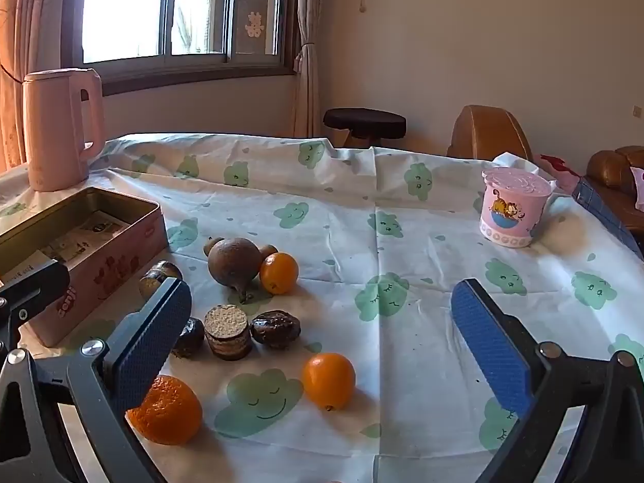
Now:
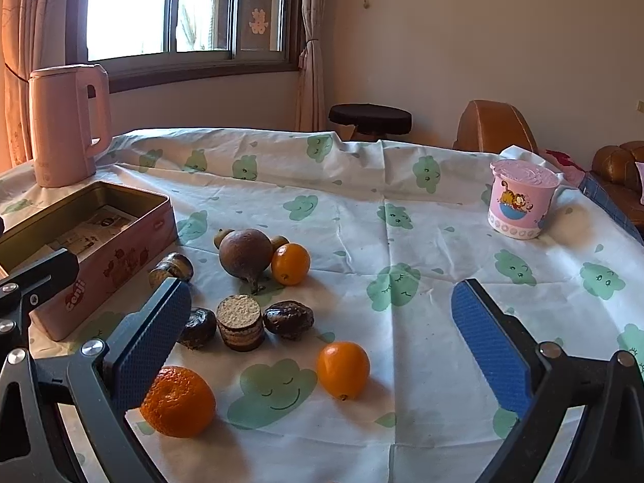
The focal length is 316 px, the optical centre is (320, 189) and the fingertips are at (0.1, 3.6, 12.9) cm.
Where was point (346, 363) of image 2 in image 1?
[332, 374]
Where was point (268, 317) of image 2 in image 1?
[255, 327]
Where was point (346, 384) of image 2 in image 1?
[332, 395]
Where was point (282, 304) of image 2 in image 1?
[269, 314]
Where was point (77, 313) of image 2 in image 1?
[68, 319]
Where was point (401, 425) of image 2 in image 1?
[386, 436]
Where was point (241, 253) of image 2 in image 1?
[229, 261]
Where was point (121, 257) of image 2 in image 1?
[111, 264]
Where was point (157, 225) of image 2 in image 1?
[147, 232]
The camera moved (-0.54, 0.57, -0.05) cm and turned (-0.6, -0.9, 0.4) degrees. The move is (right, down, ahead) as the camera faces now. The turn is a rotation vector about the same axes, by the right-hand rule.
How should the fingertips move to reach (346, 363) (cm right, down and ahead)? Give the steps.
Same point in image 1: (332, 374)
Lens distortion: too large to triangulate
Depth ≈ 16.8 cm
Right of the camera ≈ 1.6 cm
Down from the camera ≈ 10.5 cm
Offset = (right, down, depth) - fingertips = (1.6, 10.5, 16.8) - (0.1, 3.6, 12.9) = (1.5, 6.9, 3.9) cm
Between the fingers? no
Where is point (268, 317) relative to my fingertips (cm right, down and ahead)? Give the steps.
Same point in image 1: (255, 327)
Lens distortion: too large to triangulate
Depth ≈ 20.3 cm
Right of the camera ≈ -3.6 cm
Down from the camera ≈ 8.9 cm
Offset = (right, down, depth) - fingertips = (-3.6, 8.9, 20.3) - (0.1, 3.6, 12.9) = (-3.7, 5.3, 7.4) cm
Between the fingers? no
